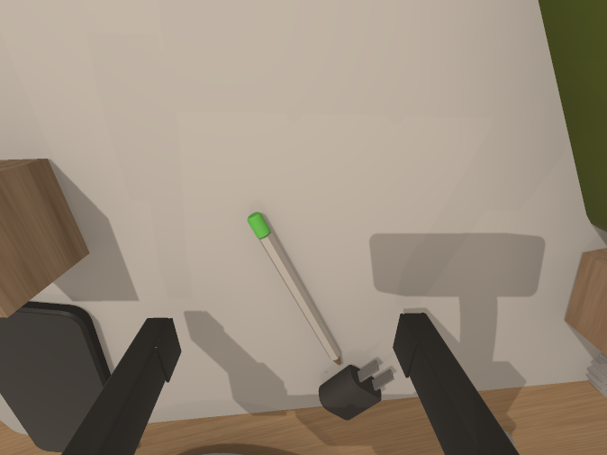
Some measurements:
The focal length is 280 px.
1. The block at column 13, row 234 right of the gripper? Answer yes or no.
No
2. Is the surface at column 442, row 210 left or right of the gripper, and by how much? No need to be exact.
Right: 0.07m
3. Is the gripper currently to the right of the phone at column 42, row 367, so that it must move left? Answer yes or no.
Yes
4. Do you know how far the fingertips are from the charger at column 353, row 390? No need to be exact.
0.06m
